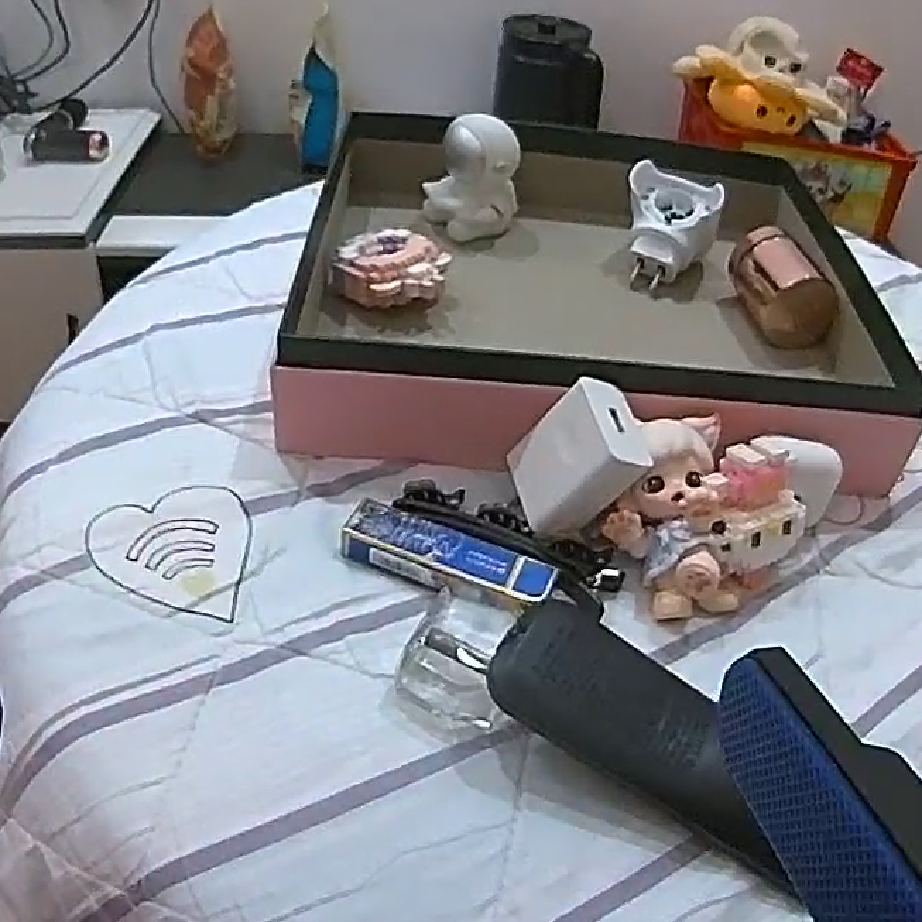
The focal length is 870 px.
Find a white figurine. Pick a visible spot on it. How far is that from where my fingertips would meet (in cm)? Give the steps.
Where the fingertips would meet: pixel (349, 631), depth ≈ 13.1 cm
White figurine: pixel (476, 177), depth ≈ 47.5 cm
Forward = object depth - fingertip depth = 47.5 - 13.1 = 34.4 cm
Right of the fingertips ≈ 7.1 cm
Down from the fingertips ≈ -16.2 cm
Straight-line distance = √(forward² + right² + down²) = √(34.4² + 7.1² + (-16.2)²) = 38.7 cm
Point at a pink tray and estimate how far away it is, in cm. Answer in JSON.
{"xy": [445, 424], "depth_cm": 35.1}
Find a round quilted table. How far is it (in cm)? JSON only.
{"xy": [318, 833], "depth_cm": 24.2}
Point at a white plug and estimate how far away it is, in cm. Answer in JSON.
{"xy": [671, 219], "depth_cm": 47.6}
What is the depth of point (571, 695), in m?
0.248
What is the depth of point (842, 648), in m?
0.287
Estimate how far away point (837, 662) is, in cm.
28.2
